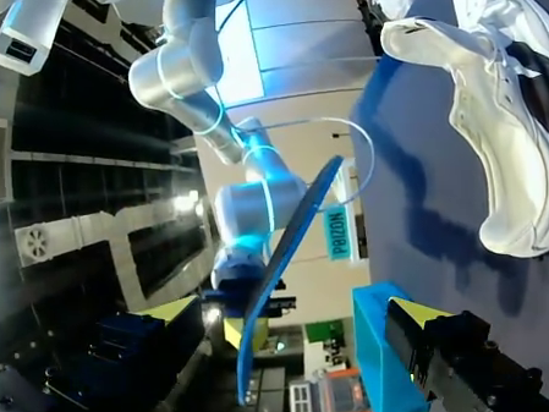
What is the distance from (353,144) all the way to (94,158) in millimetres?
4872

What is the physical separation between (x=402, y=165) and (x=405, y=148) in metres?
0.047

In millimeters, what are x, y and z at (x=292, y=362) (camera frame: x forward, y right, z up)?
(6390, 443, -4458)

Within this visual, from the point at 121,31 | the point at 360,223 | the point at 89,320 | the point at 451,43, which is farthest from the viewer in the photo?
the point at 121,31

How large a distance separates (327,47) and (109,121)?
455.3 cm

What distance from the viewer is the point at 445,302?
0.406 meters

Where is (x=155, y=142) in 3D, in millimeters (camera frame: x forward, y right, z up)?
(5698, -2906, 1526)

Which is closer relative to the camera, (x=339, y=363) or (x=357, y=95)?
(x=357, y=95)

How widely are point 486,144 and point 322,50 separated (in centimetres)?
236.3

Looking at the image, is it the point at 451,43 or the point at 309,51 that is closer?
the point at 451,43

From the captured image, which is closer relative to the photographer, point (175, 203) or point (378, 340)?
point (378, 340)

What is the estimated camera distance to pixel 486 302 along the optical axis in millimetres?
272

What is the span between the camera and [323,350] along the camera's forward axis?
6004 mm

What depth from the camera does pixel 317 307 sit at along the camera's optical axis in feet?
8.881

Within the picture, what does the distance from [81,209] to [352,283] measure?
4539mm

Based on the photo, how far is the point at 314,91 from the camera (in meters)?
2.088

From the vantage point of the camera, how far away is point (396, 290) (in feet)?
2.252

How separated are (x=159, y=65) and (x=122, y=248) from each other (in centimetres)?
528.3

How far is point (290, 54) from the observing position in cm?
208.4

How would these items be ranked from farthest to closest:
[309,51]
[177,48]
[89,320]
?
[89,320] → [309,51] → [177,48]

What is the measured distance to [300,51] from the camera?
2.076m

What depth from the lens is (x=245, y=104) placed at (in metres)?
2.140

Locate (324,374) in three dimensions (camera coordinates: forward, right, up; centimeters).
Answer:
(277.2, 60.2, -217.8)
